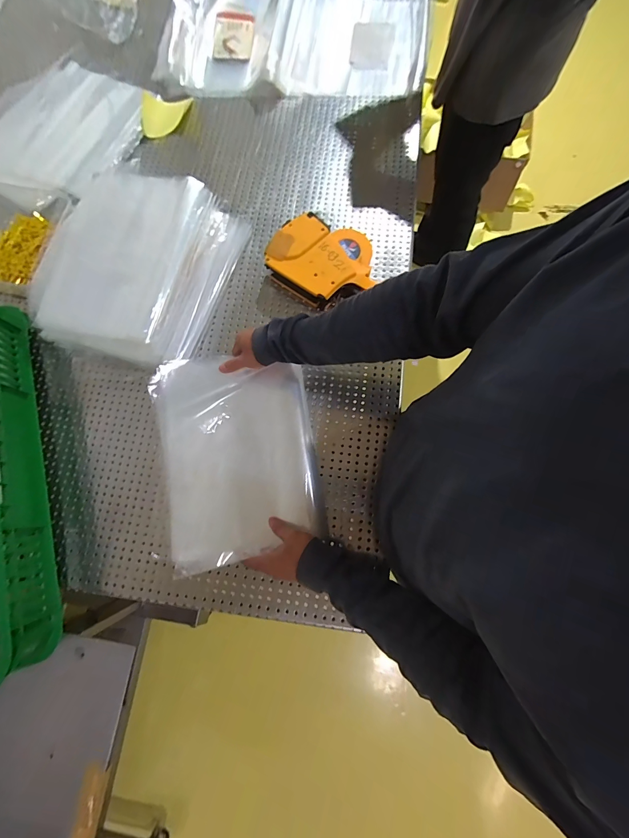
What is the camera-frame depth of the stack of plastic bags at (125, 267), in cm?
57.6
